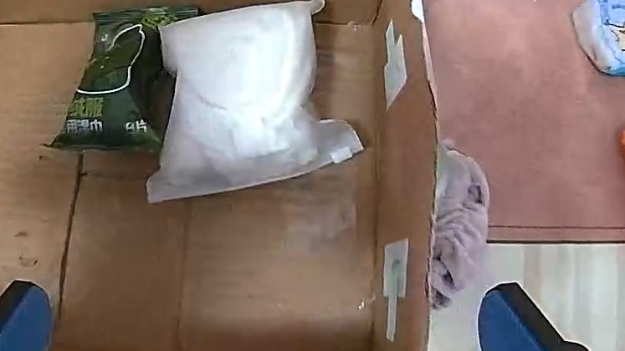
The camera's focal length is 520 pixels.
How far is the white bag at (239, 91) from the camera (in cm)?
31.4
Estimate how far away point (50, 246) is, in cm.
32.3
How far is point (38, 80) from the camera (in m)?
0.36
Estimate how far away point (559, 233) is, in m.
0.32
